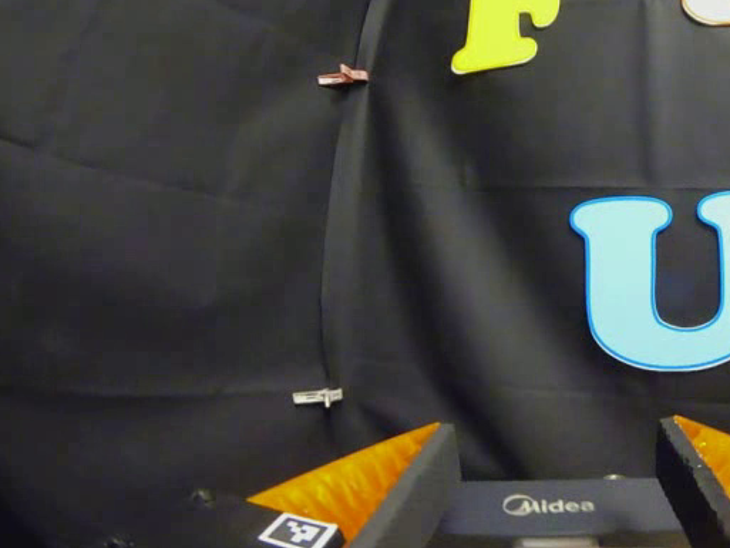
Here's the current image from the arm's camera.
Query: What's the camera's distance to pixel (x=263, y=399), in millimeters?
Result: 846mm
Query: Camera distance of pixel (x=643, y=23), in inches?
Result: 22.1in
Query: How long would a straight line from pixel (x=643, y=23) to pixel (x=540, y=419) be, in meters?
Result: 0.813m
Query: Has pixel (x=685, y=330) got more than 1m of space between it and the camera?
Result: No
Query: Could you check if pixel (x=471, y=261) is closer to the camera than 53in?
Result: Yes
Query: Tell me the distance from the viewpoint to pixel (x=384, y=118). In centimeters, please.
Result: 94.3cm
